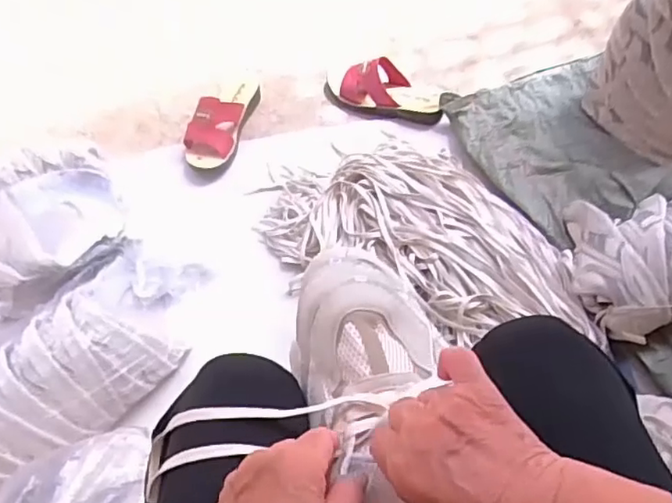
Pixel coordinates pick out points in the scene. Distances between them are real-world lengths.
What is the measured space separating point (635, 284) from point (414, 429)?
1.955 feet

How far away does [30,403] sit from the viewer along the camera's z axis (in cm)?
72.0

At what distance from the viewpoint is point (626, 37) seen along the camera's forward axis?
0.967 meters

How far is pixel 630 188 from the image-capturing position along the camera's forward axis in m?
0.968

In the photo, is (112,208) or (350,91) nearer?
(112,208)

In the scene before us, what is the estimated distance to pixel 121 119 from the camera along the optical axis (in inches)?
44.68

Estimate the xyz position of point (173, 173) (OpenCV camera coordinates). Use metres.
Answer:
(-0.280, -0.134, 1.037)

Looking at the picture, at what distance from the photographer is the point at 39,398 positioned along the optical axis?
0.723 metres

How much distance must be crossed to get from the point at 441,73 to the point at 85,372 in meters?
0.859

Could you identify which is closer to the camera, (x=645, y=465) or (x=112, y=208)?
(x=645, y=465)

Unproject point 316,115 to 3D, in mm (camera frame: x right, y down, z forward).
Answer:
(-37, -260, 1155)

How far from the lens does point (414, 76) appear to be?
3.970 feet

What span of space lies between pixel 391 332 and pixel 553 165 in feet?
2.188

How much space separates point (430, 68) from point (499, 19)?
27.3 cm

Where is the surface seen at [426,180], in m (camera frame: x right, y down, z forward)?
(0.137, -0.107, 0.912)

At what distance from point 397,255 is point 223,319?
28.9cm

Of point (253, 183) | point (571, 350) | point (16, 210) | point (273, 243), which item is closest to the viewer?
point (571, 350)

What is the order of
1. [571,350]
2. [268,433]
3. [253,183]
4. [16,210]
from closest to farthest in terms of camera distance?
[268,433] → [571,350] → [16,210] → [253,183]

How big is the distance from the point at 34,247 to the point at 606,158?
2.956 ft

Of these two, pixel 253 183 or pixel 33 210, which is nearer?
pixel 33 210

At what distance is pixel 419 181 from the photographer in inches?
35.96

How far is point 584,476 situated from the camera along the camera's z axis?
0.920ft

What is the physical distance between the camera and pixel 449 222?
86.5 cm
